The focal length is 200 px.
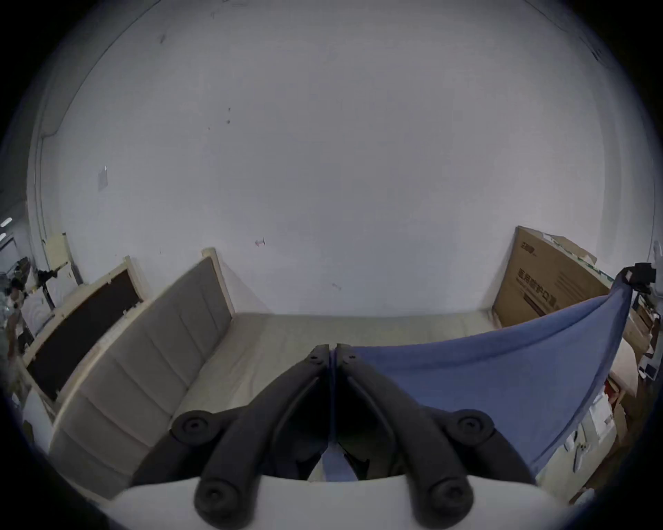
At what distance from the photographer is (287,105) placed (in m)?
0.568

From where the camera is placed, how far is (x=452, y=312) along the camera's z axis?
92.6 cm

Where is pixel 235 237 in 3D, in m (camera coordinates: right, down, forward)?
(-0.445, -0.133, 0.832)

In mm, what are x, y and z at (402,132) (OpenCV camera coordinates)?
(263, -497, 590)

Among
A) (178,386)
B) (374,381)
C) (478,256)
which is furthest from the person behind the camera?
(478,256)

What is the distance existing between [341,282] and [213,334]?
0.670m

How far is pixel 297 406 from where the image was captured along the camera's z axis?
0.200 ft

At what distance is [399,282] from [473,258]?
399 mm

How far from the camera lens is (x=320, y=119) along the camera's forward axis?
59.2 cm

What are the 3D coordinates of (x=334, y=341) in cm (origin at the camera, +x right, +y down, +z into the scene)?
(1.3, 32.9, 81.8)

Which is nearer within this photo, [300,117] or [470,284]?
[300,117]

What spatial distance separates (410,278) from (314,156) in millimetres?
671

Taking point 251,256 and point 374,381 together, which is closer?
point 374,381

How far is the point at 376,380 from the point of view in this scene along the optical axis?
72mm

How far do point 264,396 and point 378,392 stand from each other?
44 millimetres

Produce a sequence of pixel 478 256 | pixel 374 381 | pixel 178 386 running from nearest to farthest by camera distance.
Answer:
1. pixel 374 381
2. pixel 178 386
3. pixel 478 256

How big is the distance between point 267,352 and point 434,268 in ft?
2.746

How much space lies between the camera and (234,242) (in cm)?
84.4

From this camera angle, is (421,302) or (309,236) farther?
(421,302)

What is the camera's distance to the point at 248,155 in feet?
2.181

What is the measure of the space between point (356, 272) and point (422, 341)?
0.437 metres

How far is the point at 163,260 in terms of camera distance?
3.040 ft

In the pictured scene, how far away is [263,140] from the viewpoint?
63.8 centimetres
